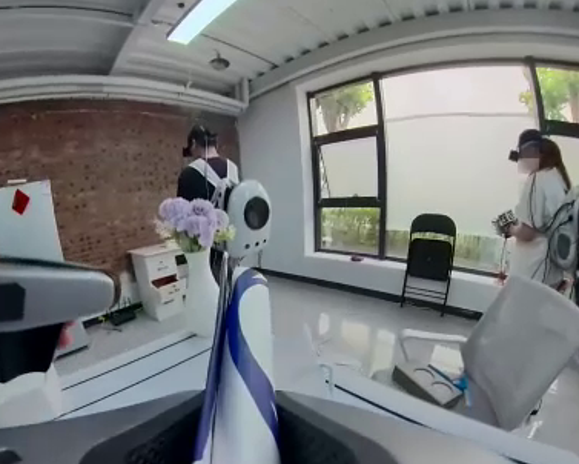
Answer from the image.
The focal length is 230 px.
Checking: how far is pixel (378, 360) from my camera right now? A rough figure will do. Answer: around 1.5 metres
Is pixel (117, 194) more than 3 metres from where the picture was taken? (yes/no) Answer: no
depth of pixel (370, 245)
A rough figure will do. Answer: around 3.0 metres
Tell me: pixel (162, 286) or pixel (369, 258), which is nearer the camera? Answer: pixel (162, 286)
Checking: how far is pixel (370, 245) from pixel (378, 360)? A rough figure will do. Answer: around 1.7 metres
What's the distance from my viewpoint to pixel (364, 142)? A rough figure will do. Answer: around 2.9 metres
